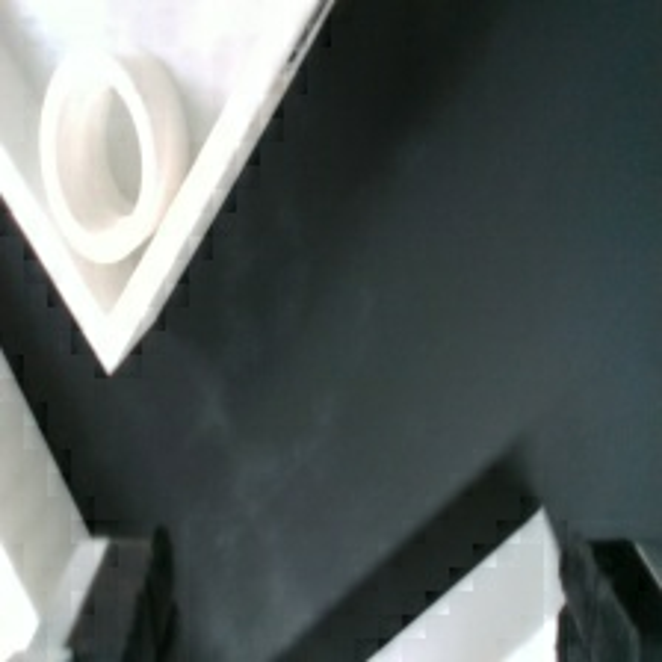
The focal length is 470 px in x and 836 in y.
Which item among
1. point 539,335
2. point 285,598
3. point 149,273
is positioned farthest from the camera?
point 285,598

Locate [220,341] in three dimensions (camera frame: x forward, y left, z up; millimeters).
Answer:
(166, 41, -3)

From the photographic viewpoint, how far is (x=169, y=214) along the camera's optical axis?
0.429ft

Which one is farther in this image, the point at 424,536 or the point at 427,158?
the point at 424,536

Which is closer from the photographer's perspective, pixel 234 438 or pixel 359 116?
pixel 359 116

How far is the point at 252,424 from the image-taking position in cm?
17.1

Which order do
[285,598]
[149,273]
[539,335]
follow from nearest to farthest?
[149,273]
[539,335]
[285,598]

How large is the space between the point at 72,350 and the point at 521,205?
159mm

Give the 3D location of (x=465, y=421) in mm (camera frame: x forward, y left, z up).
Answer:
(166, -46, -19)

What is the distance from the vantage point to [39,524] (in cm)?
16.6

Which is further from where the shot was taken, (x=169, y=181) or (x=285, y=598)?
(x=285, y=598)

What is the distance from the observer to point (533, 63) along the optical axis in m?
0.146

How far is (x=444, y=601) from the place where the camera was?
17.6cm

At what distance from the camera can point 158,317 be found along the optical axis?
0.166 meters

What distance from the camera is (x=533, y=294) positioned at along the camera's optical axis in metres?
0.158

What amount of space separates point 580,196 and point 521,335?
0.031 m

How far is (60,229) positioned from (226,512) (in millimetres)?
79

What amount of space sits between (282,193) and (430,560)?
0.309 feet

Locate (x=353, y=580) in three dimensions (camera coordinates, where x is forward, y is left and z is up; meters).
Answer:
(0.180, -0.007, -0.055)

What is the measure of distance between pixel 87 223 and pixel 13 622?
86 millimetres

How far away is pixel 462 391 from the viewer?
16.5 centimetres

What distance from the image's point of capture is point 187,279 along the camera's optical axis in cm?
16.3

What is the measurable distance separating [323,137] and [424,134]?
3.3 cm
